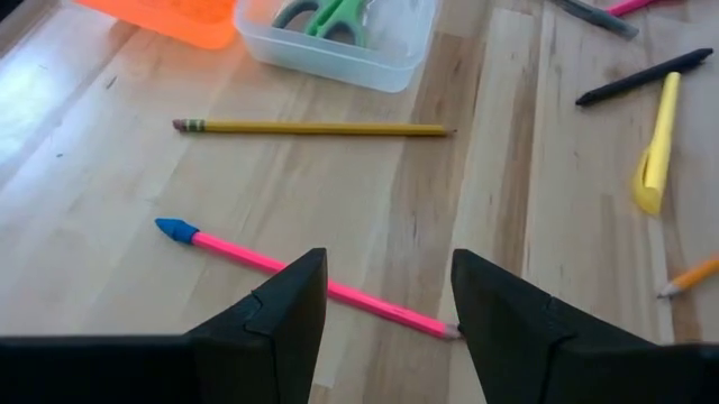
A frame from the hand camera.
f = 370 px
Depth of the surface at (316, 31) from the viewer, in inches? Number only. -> 10.9
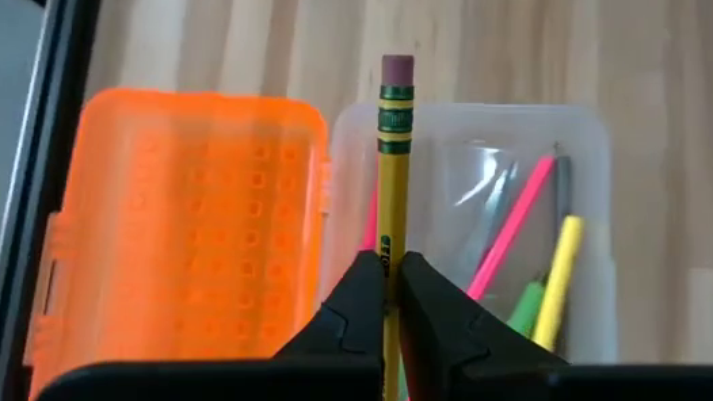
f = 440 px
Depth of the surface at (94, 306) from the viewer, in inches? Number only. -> 9.5
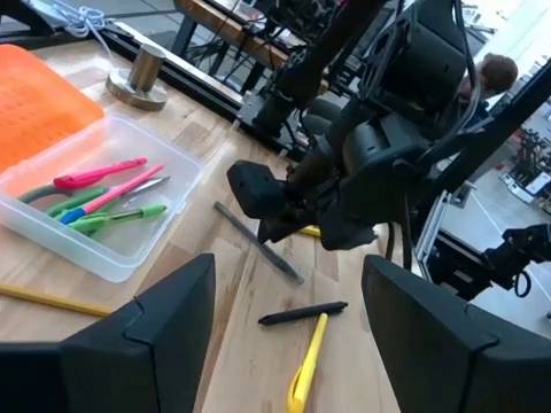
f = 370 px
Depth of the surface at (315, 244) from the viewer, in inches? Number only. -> 21.5
